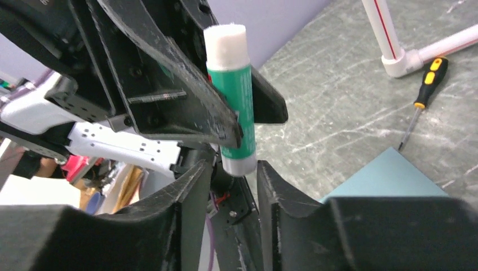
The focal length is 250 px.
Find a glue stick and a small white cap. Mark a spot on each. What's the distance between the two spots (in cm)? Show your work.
Glue stick: at (228, 63), depth ≈ 10.0 cm
Small white cap: at (224, 36), depth ≈ 9.6 cm
Offset in the image plane ≈ 1.0 cm
Depth offset = 10.0 - 9.6 = 0.4 cm
Distance = √(offset in the image plane² + depth offset²) = √(1.0² + 0.4²) = 1.1 cm
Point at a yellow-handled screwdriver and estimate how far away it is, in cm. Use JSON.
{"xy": [435, 71], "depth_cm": 36.5}
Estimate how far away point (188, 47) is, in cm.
13.9
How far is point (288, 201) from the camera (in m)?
0.081
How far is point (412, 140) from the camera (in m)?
0.363
